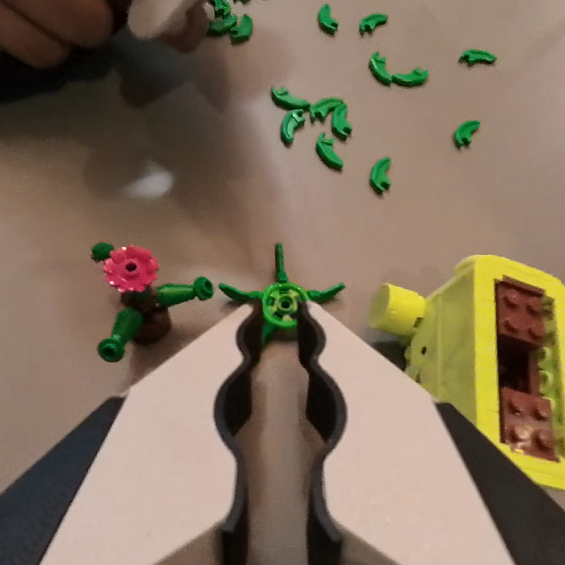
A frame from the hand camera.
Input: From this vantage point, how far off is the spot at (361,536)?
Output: About 2.5 inches from the camera.
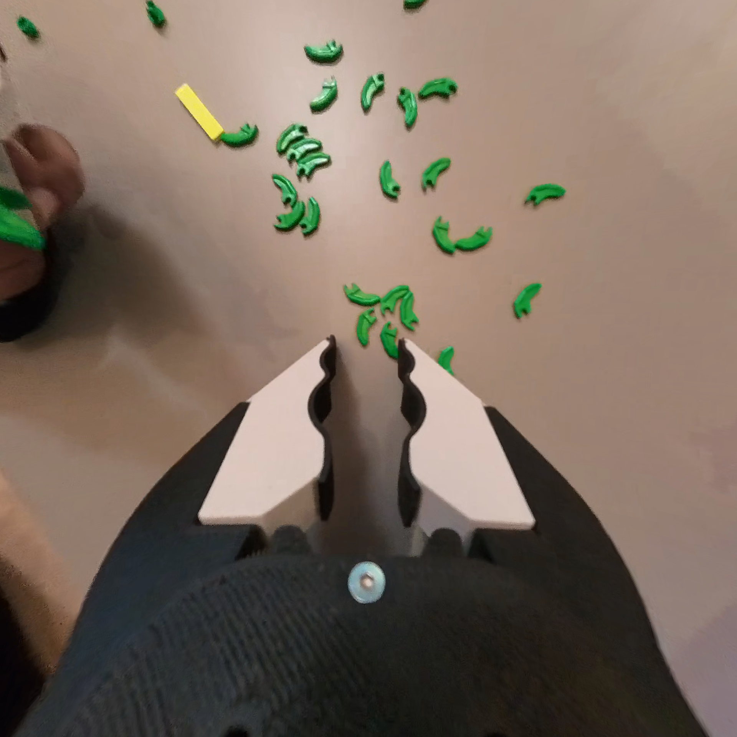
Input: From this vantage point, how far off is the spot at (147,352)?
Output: About 6.4 inches from the camera.
